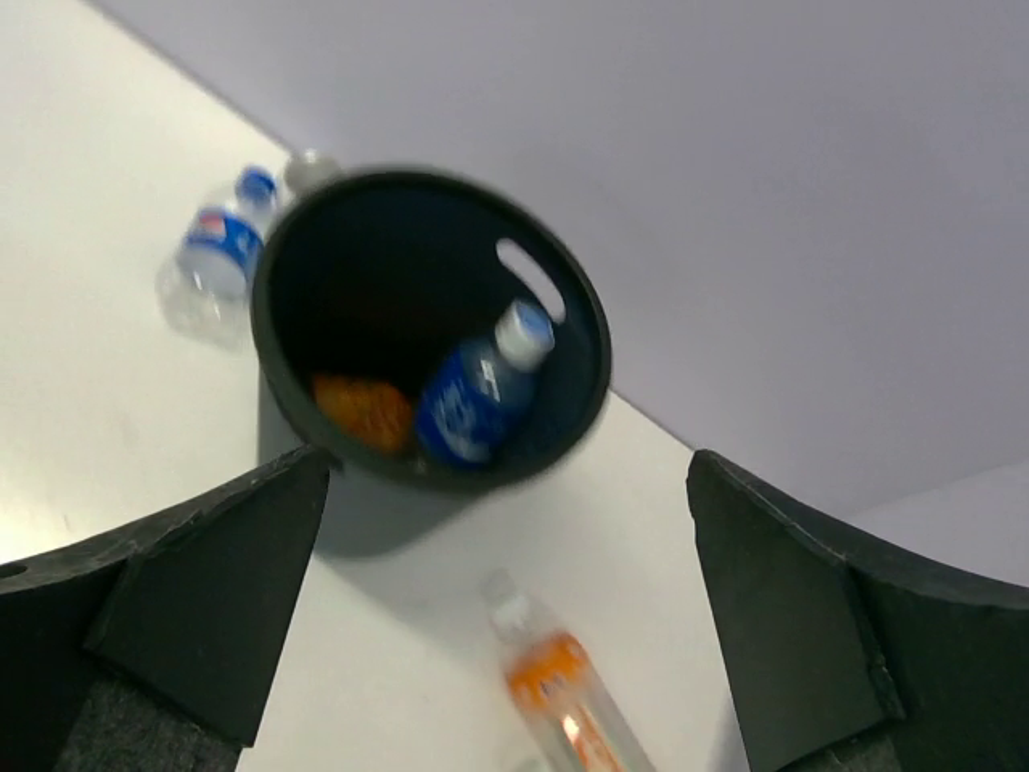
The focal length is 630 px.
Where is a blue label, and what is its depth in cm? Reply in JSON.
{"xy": [216, 229], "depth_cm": 49.8}
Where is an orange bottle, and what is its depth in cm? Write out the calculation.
Location: (581, 730)
Endpoints: (517, 706), (590, 663)
Span in the image = √((590 − 517)² + (706 − 663)²) = 85 px
Actual span ≈ 6.2 cm
Distance from the camera = focal length × actual span ÷ span in the image = 630 × 6.2 ÷ 85 = 46.0 cm
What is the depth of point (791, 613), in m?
0.090
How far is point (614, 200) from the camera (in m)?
0.518
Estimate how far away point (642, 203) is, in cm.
50.9
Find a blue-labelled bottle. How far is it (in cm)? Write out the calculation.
Location: (476, 401)
Endpoints: (434, 457), (543, 309)
Span in the image = √((543 − 434)² + (457 − 309)²) = 184 px
Actual span ≈ 12.4 cm
Distance from the camera = focal length × actual span ÷ span in the image = 630 × 12.4 ÷ 184 = 42.5 cm
